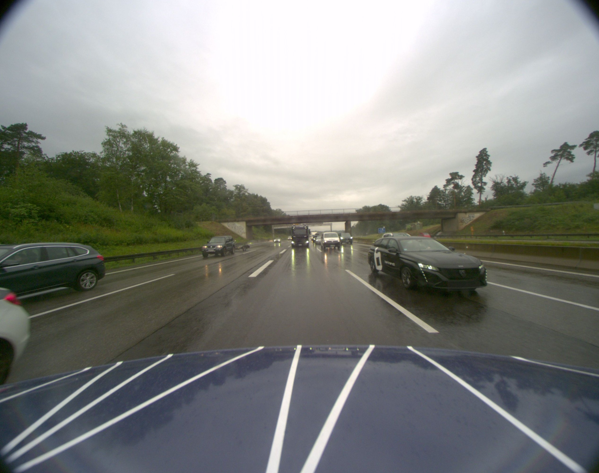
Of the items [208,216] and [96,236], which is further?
[208,216]

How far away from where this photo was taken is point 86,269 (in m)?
6.91

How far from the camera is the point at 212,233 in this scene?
33888 millimetres

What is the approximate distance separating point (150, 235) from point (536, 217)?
181ft

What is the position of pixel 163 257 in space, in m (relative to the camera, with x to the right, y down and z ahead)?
(-11.35, 1.76, 18.07)

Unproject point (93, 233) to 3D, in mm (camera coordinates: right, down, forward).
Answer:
(-15487, -227, 16282)

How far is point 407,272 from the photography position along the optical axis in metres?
5.89

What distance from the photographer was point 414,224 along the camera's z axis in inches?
2989

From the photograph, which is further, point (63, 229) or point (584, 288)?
point (63, 229)

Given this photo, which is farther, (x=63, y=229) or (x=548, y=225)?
(x=548, y=225)

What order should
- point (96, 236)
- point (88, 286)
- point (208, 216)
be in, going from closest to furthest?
point (88, 286)
point (96, 236)
point (208, 216)

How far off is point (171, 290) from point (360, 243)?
111 feet

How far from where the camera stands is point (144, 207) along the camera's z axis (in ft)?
99.3

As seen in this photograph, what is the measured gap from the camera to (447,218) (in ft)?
173

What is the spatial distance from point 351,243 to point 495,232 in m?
28.4

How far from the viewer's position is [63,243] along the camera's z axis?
42.4 ft

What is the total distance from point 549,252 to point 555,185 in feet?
291

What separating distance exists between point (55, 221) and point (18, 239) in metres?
4.38

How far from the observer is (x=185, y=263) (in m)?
15.1

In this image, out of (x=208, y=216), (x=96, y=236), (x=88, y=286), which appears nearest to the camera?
(x=88, y=286)

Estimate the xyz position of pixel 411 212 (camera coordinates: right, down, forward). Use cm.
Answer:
(2530, -528, 4818)

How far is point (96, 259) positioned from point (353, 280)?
8985 millimetres

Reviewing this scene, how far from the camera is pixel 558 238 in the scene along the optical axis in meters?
28.0
